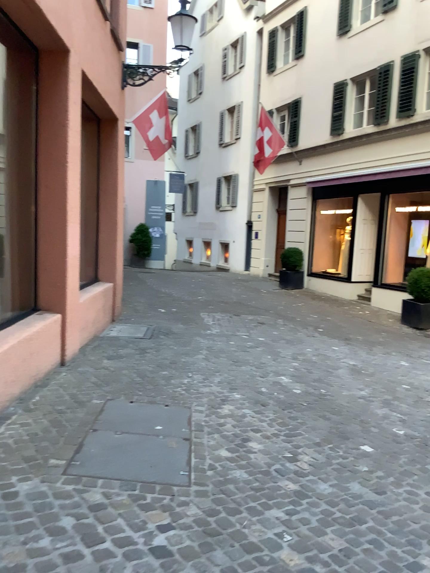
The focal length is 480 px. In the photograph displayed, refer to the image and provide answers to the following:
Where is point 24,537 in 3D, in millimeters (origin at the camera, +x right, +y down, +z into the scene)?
(-811, 1100, 2043)

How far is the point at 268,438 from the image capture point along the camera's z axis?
3.53 metres

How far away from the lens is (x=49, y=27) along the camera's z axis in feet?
13.5

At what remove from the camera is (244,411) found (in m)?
4.05

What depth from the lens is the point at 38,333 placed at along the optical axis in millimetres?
4195

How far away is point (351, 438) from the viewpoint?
3.70 metres

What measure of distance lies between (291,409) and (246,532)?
6.59 feet

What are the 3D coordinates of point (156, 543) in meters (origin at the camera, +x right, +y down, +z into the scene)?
(-0.25, 1.17, 2.12)

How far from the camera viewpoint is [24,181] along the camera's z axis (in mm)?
4770

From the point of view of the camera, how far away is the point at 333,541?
7.59 ft

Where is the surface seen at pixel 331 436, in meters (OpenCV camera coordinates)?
(0.91, 1.21, 3.70)

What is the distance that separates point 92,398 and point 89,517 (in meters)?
1.74

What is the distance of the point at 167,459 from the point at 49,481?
740 mm

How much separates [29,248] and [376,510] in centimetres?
388

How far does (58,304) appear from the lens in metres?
4.81

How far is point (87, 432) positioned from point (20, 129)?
10.0ft

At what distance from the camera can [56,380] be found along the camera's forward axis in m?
4.30
